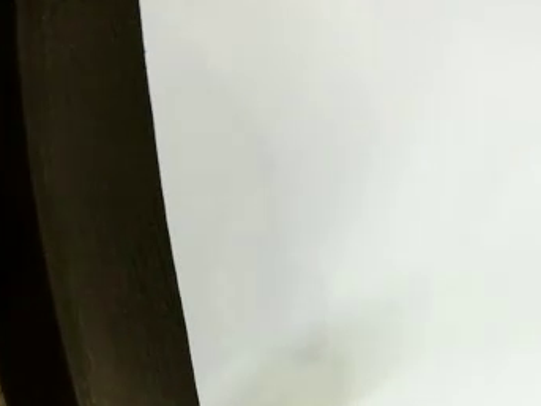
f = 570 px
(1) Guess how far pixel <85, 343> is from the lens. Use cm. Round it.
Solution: 18
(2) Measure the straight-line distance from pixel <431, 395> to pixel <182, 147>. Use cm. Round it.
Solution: 14
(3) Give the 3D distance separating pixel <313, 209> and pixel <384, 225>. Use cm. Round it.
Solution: 3
